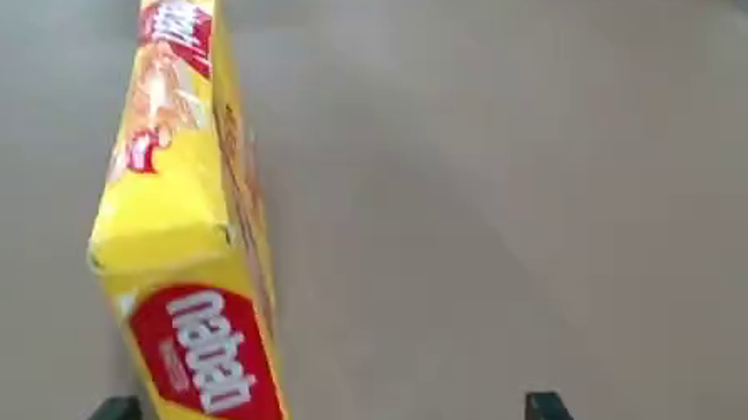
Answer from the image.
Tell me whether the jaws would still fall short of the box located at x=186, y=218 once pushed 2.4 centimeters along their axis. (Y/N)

N

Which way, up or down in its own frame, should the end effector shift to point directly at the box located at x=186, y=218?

up

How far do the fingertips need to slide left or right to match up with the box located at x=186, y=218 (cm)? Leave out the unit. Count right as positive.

-3.8

